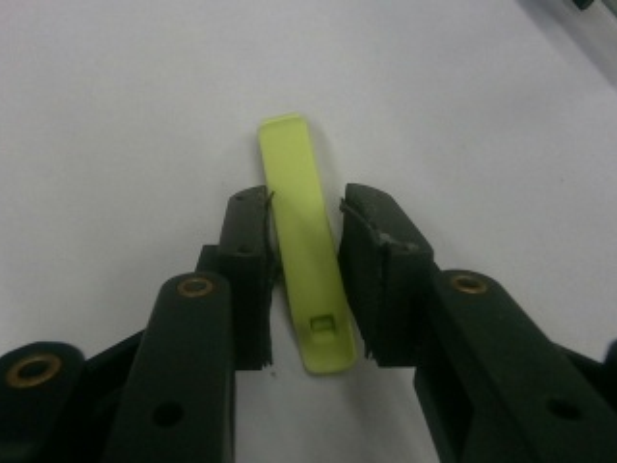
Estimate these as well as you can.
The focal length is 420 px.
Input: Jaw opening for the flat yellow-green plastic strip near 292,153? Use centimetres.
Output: Roughly 1.2 cm.
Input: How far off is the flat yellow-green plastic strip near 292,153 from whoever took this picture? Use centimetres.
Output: Depth: 10.6 cm.
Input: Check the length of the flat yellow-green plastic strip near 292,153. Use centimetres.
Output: Around 6.6 cm, longest side.
